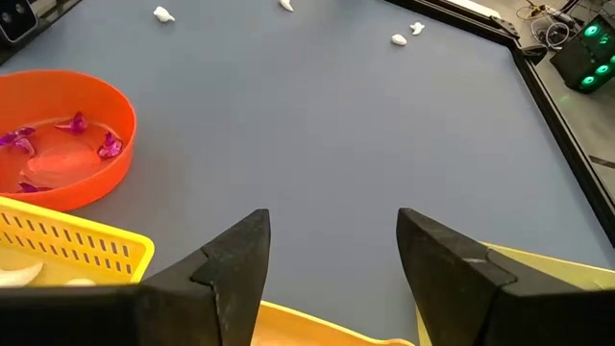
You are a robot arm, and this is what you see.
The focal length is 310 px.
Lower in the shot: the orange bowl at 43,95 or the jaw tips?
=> The jaw tips.
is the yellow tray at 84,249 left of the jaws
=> Yep.
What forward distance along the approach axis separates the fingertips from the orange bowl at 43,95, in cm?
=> 16.7cm.
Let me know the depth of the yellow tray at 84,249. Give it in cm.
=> 20.2cm.
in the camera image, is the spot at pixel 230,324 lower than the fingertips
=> Yep.
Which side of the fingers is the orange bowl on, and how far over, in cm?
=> 22.9cm to the left.
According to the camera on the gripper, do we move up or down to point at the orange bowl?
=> Up.
